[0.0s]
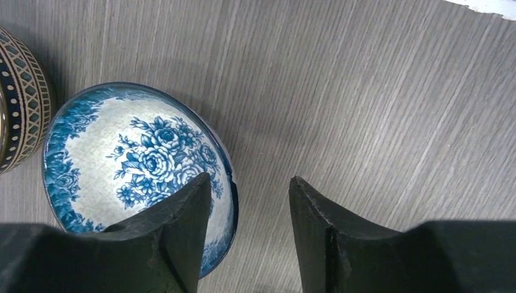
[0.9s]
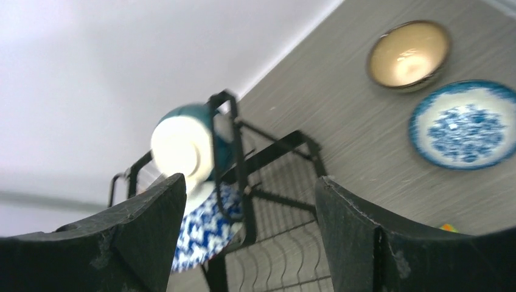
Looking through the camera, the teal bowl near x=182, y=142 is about 31 centimetres away.
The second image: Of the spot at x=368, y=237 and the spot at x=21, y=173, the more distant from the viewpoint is the spot at x=21, y=173.
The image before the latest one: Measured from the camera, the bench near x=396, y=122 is 16 centimetres away.
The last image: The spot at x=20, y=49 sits 52 centimetres from the camera.
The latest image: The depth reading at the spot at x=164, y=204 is 11 centimetres.
